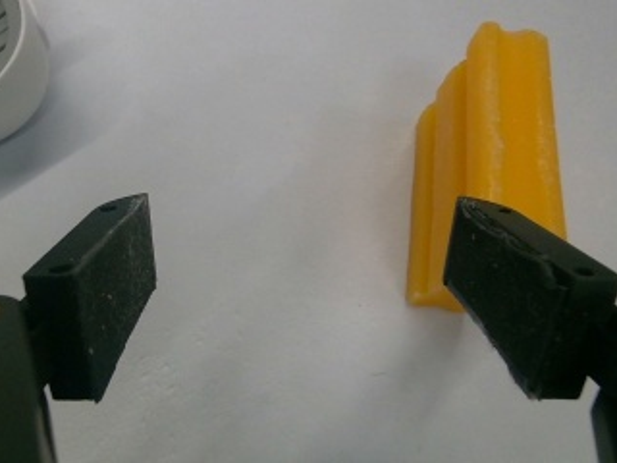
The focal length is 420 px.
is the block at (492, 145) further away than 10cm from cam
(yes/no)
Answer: yes
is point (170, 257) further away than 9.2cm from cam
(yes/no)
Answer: yes
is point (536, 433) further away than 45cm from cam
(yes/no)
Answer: no
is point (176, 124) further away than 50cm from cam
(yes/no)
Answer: no
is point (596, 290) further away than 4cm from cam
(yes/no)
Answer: yes
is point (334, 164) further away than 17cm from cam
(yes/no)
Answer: yes
